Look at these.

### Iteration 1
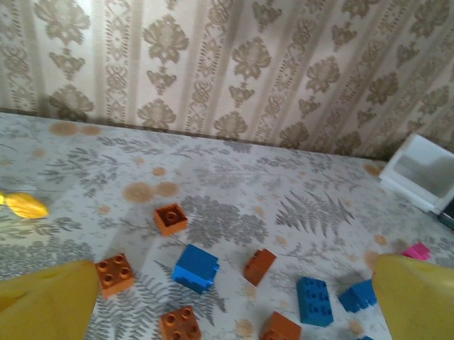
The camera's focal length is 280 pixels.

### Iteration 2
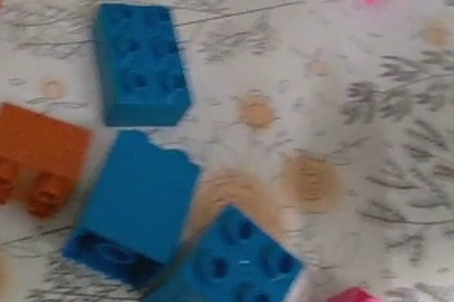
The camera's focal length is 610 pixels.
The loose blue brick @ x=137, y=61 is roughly 3.4 centimetres across.
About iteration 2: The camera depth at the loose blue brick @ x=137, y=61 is 23.6 centimetres.
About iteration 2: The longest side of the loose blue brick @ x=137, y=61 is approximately 4.9 centimetres.
